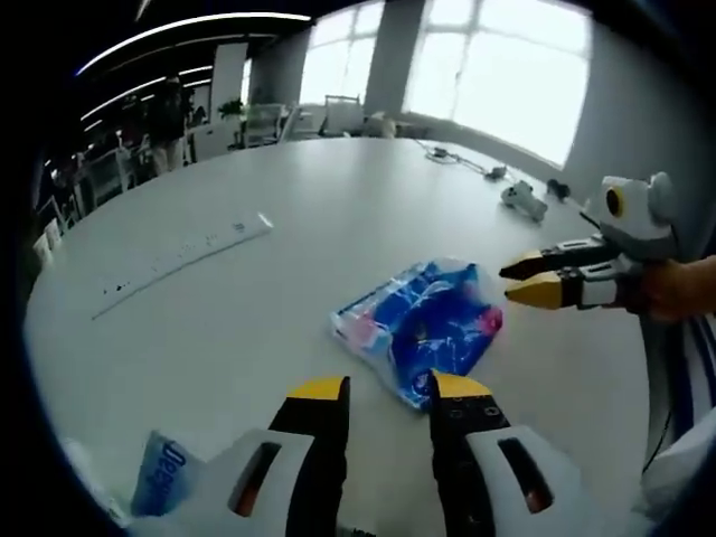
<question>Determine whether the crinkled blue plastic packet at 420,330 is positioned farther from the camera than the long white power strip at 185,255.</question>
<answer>No.</answer>
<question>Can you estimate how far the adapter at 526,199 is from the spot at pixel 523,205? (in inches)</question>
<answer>About 0.7 inches.</answer>
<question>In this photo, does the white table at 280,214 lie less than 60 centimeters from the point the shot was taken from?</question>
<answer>Yes.</answer>
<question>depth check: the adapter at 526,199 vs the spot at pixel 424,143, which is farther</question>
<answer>The spot at pixel 424,143.</answer>
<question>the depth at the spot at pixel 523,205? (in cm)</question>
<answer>About 51.7 centimeters.</answer>
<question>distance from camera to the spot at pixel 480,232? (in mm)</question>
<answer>About 370 millimeters.</answer>
